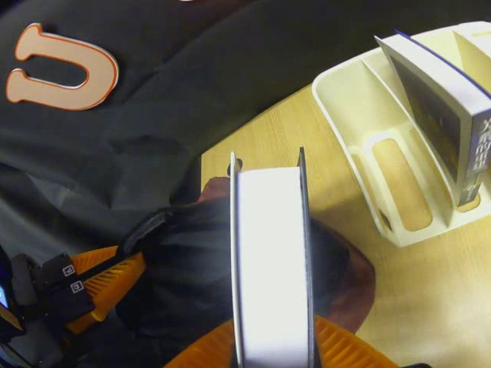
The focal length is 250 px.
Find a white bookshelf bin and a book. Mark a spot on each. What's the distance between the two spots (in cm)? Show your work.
White bookshelf bin: at (372, 95), depth ≈ 29.7 cm
Book: at (268, 193), depth ≈ 12.4 cm
Gap across the image ≈ 24.2 cm
Depth gap = 29.7 − 12.4 = 17.3 cm
Straight-line distance = √(gap across the image² + depth gap²) = √(24.2² + 17.3²) = 29.7 cm
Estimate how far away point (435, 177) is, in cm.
31.8
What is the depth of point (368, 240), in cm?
38.1
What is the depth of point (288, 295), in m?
0.11
